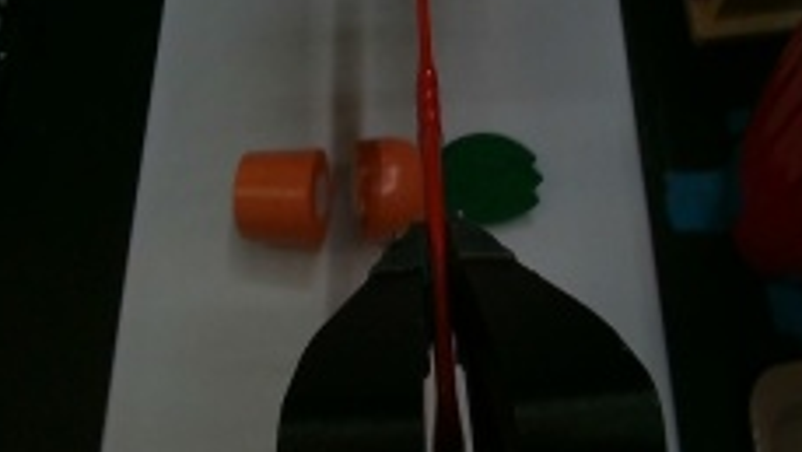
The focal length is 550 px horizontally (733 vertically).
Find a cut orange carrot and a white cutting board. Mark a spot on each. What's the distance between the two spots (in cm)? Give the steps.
Cut orange carrot: at (278, 197), depth ≈ 24.2 cm
White cutting board: at (288, 22), depth ≈ 30.2 cm
Difference in the image plane ≈ 7.1 cm
Depth difference = 30.2 - 24.2 = 6.0 cm
Total distance = √(difference in the image plane² + depth difference²) = √(7.1² + 6.0²) = 9.3 cm
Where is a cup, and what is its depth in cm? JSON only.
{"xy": [800, 148], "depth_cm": 18.9}
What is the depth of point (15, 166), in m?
0.289
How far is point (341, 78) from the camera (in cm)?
28.9
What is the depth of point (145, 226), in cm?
27.1
